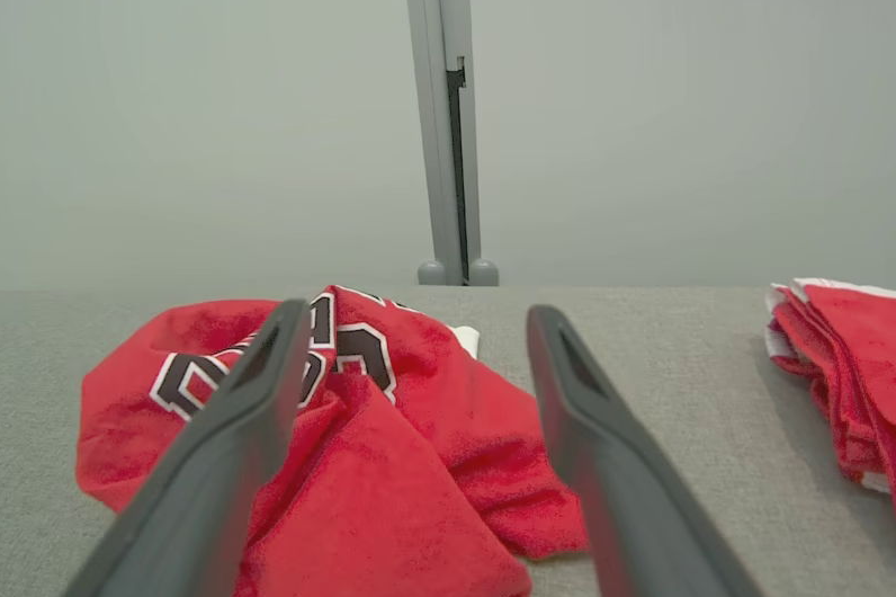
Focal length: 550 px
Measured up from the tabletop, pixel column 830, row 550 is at 0.0 centimetres.
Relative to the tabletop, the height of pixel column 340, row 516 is 4.4 centimetres.
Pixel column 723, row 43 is 13.4 centimetres above the tabletop.
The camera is 21.3 centimetres above the tabletop.
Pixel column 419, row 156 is 2.9 centimetres above the tabletop.
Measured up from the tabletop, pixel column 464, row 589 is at 3.0 centimetres.
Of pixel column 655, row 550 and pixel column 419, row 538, pixel column 655, row 550 is higher.
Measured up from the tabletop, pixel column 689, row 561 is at 15.5 centimetres.
